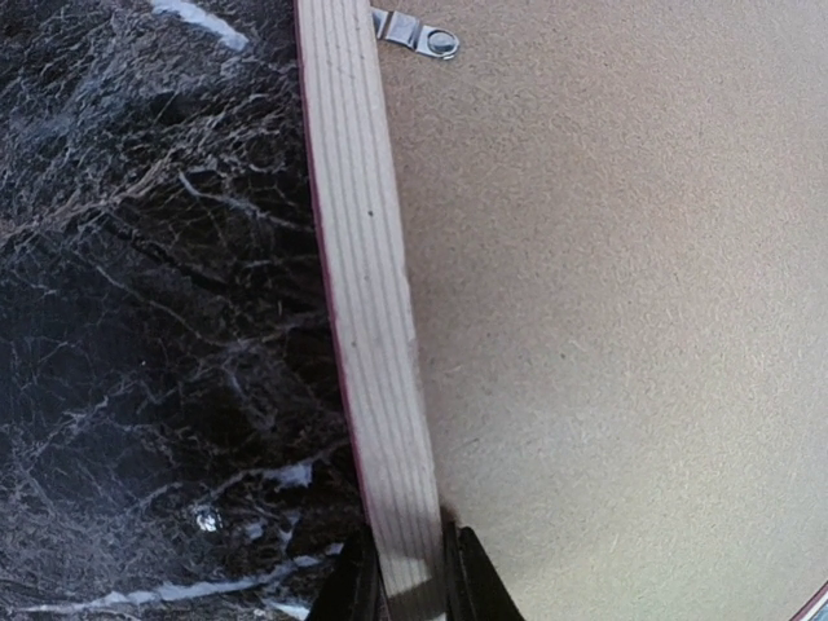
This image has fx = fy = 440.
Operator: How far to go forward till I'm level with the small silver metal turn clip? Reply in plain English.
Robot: Moving straight along its axis, the tool tip reaches the level of the small silver metal turn clip after 4.6 cm.
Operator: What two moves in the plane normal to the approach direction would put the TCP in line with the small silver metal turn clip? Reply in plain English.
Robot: Getting the TCP in line with the small silver metal turn clip takes 0.4 cm to the left and 11.2 cm up.
